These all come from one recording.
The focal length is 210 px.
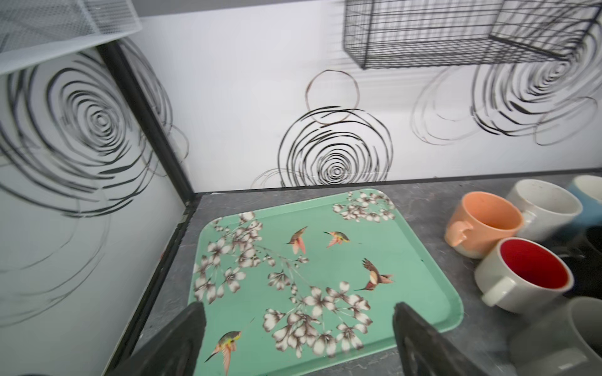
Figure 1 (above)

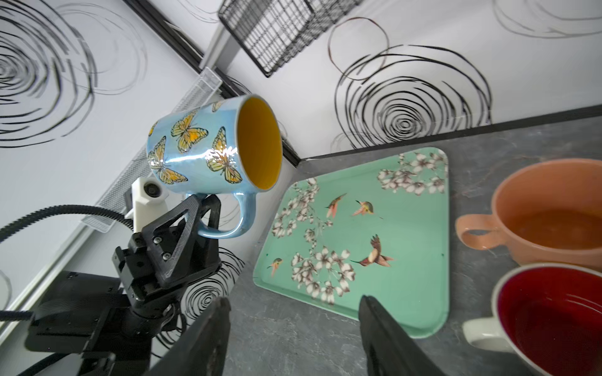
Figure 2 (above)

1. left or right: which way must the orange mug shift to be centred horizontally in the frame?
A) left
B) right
A
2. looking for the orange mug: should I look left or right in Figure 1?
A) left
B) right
B
